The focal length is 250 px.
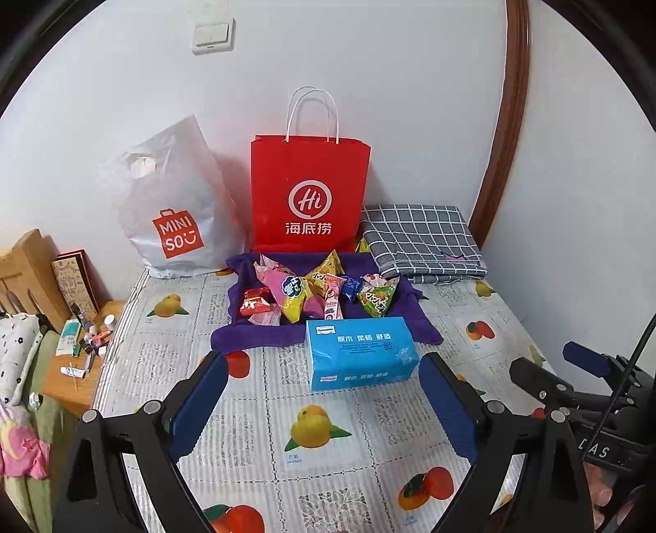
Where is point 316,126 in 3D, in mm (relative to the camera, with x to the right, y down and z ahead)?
(-14, -350, 481)

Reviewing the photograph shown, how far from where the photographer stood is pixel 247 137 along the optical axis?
0.465 m

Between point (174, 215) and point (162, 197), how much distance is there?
4.5 cm

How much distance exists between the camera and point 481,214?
2.242 feet

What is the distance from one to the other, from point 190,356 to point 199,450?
156 mm

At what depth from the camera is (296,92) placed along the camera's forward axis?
0.418 m

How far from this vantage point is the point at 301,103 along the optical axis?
439mm

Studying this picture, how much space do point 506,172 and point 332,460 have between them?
2.779ft

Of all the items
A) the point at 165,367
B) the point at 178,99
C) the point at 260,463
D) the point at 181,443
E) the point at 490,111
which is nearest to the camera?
the point at 181,443

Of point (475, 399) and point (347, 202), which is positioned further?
point (347, 202)

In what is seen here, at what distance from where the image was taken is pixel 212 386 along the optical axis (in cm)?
9.3

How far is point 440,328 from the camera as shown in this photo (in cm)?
45.2

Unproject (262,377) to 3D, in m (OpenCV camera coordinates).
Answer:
(-0.089, 0.136, 0.345)

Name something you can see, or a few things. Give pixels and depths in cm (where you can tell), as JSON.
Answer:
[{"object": "white Miniso plastic bag", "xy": [172, 205], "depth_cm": 37.6}, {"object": "cluttered wooden stand", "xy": [78, 348]}, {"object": "fruit-print tablecloth", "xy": [320, 443], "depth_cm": 27.5}, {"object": "folded grey checked cloth", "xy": [422, 242], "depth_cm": 59.6}, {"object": "red Hi paper bag", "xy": [309, 192], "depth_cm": 46.3}, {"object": "purple cloth", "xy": [246, 336], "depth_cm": 36.9}]

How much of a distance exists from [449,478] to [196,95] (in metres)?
0.803

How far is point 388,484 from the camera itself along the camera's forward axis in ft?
0.764

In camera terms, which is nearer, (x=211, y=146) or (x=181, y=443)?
(x=181, y=443)

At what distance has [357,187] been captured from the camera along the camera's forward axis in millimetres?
476
